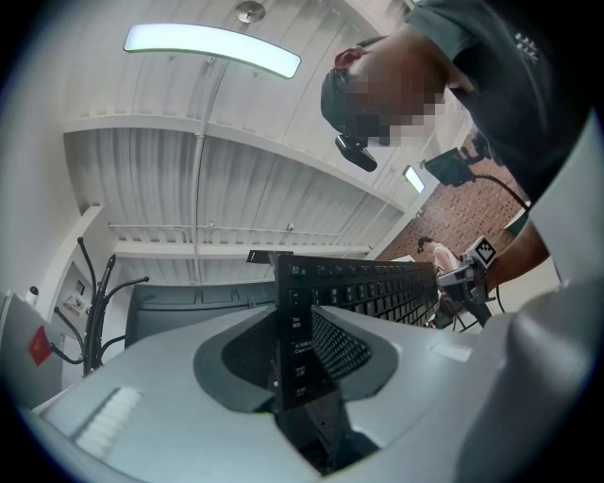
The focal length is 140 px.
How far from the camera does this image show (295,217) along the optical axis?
215.4 cm

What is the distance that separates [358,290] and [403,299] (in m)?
0.094

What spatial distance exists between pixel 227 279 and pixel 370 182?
10.476 feet

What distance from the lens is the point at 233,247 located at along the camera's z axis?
1987 mm

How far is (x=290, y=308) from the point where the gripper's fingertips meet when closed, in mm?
15

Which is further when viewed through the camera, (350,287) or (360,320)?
(350,287)

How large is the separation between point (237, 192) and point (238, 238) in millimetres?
716

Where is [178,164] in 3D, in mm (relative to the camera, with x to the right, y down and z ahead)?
(-1159, -735, 1041)

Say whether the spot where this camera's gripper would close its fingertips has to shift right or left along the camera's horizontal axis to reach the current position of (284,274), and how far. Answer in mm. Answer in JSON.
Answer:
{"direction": "left", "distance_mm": 19}

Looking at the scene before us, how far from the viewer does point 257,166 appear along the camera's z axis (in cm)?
140.9

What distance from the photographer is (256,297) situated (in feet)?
2.005

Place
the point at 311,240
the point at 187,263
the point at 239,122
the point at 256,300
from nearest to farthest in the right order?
the point at 256,300
the point at 239,122
the point at 187,263
the point at 311,240

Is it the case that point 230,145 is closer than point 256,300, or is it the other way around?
point 256,300

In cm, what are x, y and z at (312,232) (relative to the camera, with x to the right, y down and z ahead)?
(26.3, -14.0, 258.1)

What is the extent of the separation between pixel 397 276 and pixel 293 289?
151mm

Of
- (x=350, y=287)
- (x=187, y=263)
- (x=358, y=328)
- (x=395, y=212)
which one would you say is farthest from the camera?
(x=395, y=212)

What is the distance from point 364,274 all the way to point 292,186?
1779 mm

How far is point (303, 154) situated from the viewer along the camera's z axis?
1284mm

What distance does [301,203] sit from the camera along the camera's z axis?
2.010 m

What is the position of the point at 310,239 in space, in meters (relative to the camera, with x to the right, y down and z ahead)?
(0.239, -0.020, 2.700)

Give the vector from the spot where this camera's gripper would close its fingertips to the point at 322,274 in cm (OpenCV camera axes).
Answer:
(1.4, -2.3, 1.6)

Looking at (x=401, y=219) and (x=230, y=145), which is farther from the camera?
(x=401, y=219)

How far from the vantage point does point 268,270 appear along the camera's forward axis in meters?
2.889

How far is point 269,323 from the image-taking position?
0.326 feet

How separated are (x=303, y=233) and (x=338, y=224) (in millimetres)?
760

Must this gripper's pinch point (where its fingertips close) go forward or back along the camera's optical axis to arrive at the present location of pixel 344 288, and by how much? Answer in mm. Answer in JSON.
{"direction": "forward", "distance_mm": 21}

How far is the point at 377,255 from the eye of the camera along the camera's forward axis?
3874 millimetres
